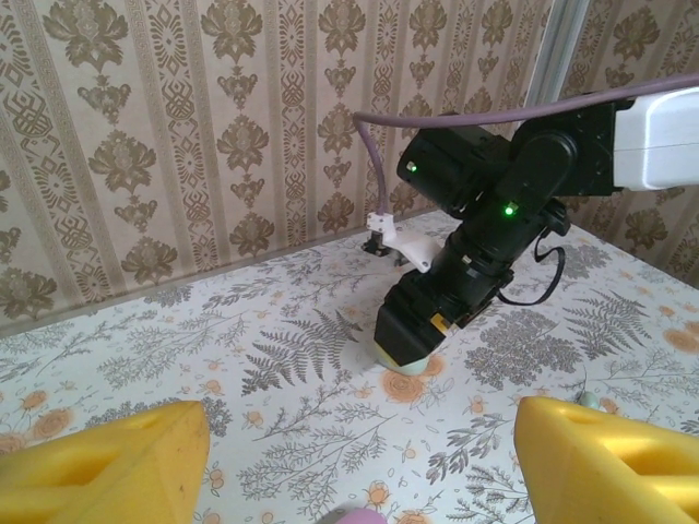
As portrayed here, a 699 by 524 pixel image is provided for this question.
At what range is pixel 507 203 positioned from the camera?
0.32 meters

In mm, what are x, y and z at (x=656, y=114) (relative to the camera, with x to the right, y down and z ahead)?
(175, -86, 242)

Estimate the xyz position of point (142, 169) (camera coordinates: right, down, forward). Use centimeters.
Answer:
(-24.7, -10.9, 49.6)

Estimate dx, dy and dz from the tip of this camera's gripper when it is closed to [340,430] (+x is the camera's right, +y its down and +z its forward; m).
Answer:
(-0.014, 0.123, 0.305)

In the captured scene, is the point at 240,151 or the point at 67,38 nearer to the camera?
the point at 67,38

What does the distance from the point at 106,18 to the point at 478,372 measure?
0.52 metres

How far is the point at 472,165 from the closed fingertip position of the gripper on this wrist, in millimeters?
280

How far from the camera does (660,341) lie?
52.1cm

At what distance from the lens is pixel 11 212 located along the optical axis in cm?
44.7

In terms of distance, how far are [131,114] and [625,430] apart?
519 mm

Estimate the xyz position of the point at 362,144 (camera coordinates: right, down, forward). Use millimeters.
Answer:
(13, -180, 648)

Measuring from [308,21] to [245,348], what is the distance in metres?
0.40

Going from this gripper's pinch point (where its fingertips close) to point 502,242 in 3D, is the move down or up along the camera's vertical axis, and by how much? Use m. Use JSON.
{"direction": "up", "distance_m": 0.050}

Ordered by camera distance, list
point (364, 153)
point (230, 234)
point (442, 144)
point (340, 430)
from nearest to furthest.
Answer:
point (442, 144), point (340, 430), point (230, 234), point (364, 153)

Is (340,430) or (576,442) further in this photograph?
(340,430)

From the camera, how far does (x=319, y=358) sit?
0.47 meters

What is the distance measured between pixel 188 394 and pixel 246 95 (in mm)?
350

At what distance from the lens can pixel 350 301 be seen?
0.55m

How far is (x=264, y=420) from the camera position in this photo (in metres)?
0.40

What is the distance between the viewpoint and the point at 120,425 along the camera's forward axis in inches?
3.13

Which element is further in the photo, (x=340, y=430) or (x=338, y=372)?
(x=338, y=372)

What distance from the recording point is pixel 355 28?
547 mm

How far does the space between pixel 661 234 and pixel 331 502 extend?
2.209 ft

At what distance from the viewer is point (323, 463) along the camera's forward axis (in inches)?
14.64

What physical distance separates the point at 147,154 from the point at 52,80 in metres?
0.11

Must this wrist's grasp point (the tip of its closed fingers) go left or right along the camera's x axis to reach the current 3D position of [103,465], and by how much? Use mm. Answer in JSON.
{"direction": "left", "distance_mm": 44}

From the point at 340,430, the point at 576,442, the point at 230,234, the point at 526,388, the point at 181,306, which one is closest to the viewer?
the point at 576,442
